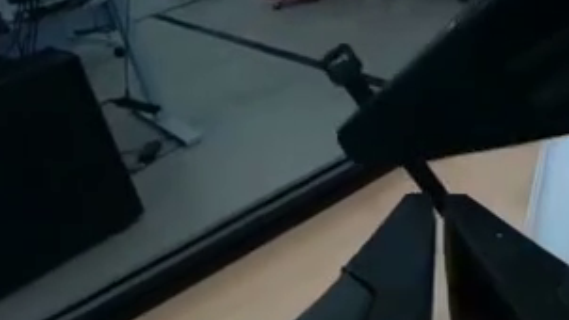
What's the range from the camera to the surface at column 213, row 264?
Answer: 37 cm
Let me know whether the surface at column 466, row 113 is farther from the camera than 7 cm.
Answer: yes
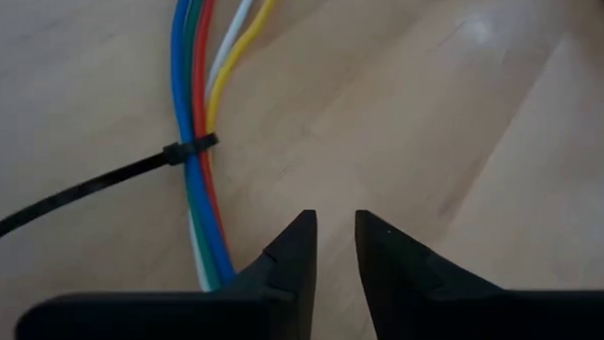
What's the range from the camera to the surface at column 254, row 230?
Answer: 13 cm
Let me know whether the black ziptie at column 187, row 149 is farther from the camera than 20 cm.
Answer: no
